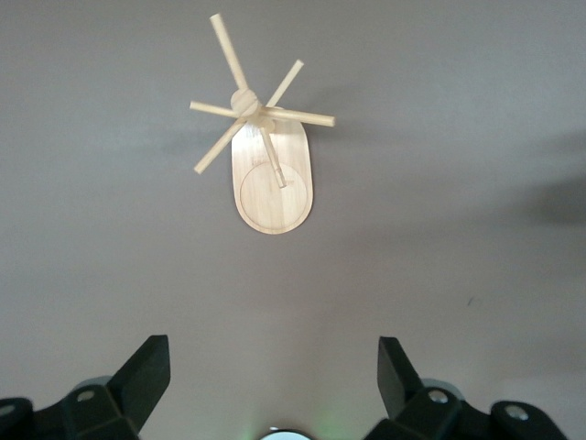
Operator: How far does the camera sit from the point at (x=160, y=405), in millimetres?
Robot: 721
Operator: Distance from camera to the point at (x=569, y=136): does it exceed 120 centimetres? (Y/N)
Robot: N
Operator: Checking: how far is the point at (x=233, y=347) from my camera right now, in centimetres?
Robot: 69.6
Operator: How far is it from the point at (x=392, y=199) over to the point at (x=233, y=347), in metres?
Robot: 0.417
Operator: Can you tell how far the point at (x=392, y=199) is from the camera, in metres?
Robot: 0.639
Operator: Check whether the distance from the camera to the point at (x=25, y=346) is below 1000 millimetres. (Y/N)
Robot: Y
